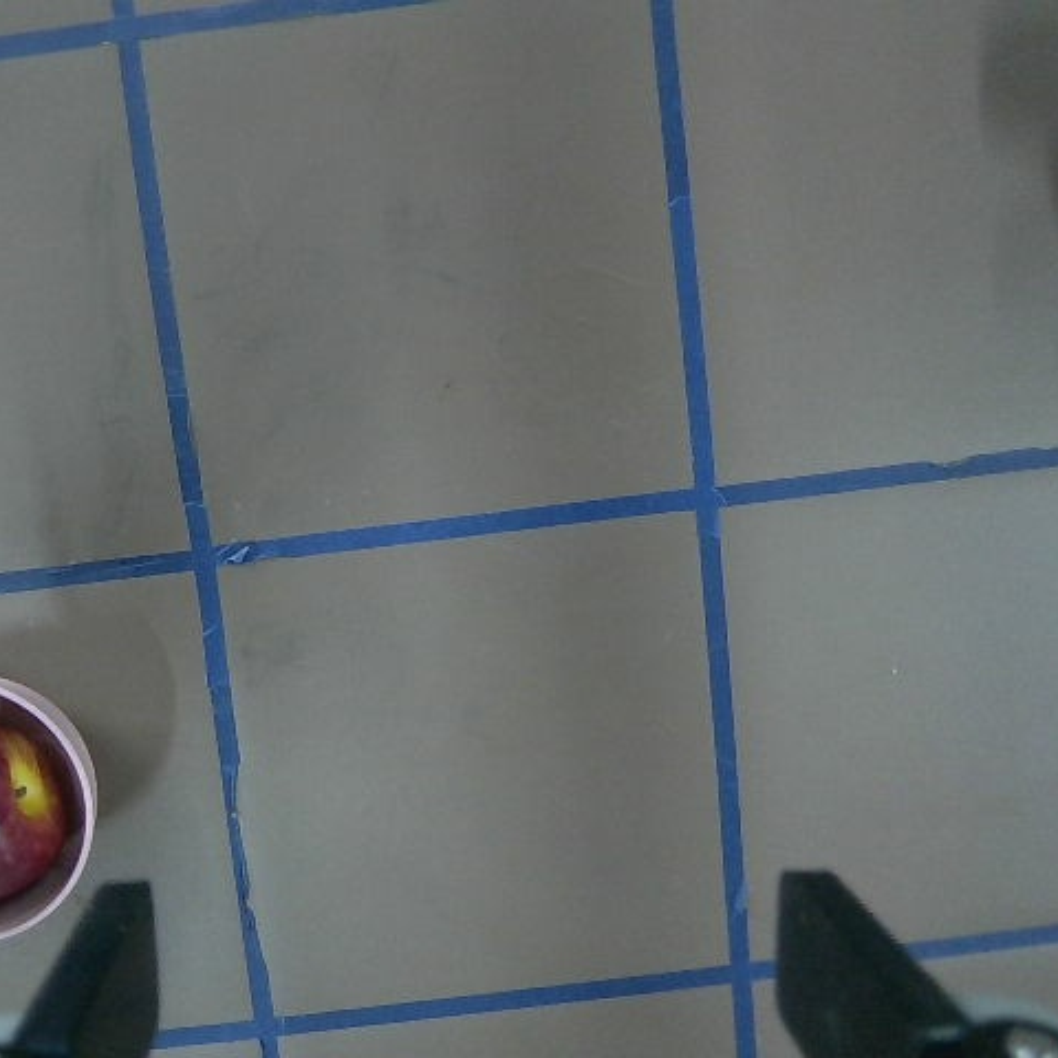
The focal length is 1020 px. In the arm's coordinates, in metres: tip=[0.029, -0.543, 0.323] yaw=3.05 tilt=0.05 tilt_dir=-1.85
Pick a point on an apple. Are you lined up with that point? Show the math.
Apple: at (23, 794)
Spot straight below the gripper: (410, 616)
Error right in the image ≈ -0.172 m
Error up in the image ≈ -0.068 m
Image right, in the arm's axes = (cos(yaw), sin(yaw)) = (cos(3.05), sin(3.05)) = (-0.996, 0.091)
Image up, in the arm's axes = (-sin(yaw), cos(yaw)) = (-0.091, -0.996)
Move = error right · image right + error up · image up = -0.172 · (-0.996, 0.091) + (-0.068) · (-0.091, -0.996) = (0.177, 0.052) m
Goal = tip + move = (0.029, -0.543) + (0.177, 0.052) = (0.206, -0.491) m
Distance to move = √(0.177² + 0.052²) = 0.184 m
Lined up (within 0.02 m)? 0.184 ≥ 0.02, so no
